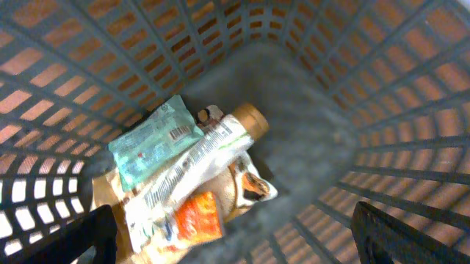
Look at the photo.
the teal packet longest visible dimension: 4.5 in
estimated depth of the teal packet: 12.0 in
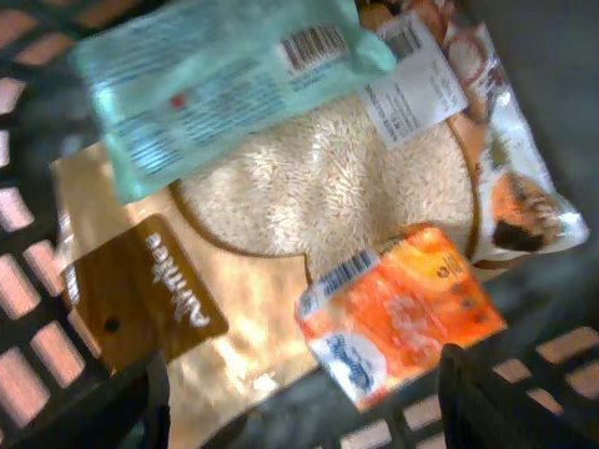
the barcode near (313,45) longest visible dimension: 0.9 in
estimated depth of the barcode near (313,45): 5.9 in
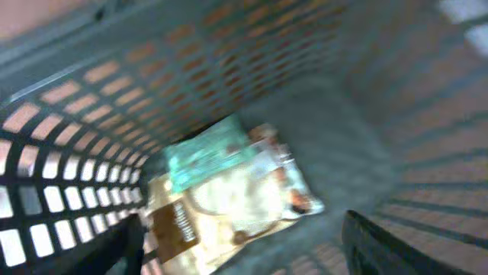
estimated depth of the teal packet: 13.8 in
